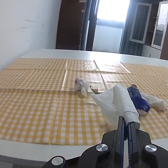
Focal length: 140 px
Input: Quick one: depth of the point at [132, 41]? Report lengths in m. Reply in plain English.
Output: The camera is separated from the point at [132, 41] by 3.359 meters.
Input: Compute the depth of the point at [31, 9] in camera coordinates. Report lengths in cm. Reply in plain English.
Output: The point at [31, 9] appears at a camera distance of 113.0 centimeters.
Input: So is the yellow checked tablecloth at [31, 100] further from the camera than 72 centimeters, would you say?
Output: no
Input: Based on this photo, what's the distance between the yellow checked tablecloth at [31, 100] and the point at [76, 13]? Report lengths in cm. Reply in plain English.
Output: The yellow checked tablecloth at [31, 100] and the point at [76, 13] are 227.6 centimeters apart.
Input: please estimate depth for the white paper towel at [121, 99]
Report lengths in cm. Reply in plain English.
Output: The white paper towel at [121, 99] is at a depth of 14.3 centimeters.
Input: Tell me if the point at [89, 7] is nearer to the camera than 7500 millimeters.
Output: yes
